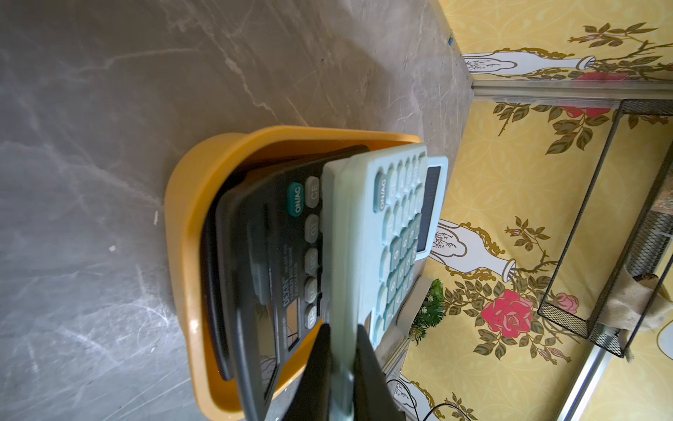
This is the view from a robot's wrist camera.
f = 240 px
<question>Estimate the camera's range to the yellow-orange storage box at (190, 218). Answer in centimeters.</question>
<answer>8.5</answer>
<question>Along the viewing direction, how far away is the brand name at (286, 292) (centimeters)?</question>
<answer>13.4</answer>
<question>Distance of the brand name at (286, 292) relative to the black calculator at (269, 255) (centimeters)?</question>
<answer>3.3</answer>
<question>Can you tell how much farther the camera is from the spot at pixel (121, 350) than from the spot at pixel (209, 229) (centimeters)?</question>
<answer>4.6</answer>
<question>Is the spot at pixel (597, 202) or the black calculator at (269, 255) the nearer one?</question>
<answer>black calculator at (269, 255)</answer>
<question>What distance separates the spot at pixel (209, 229) from the yellow-orange storage box at (190, 218) (centimeters)?</question>
<answer>0.9</answer>
<question>Report the depth value at the spot at pixel (539, 21). Answer in centimeters.</question>
<answer>36.5</answer>
<question>How far does the camera sit from the spot at pixel (67, 405) (centimeters)?</question>
<answer>12.5</answer>
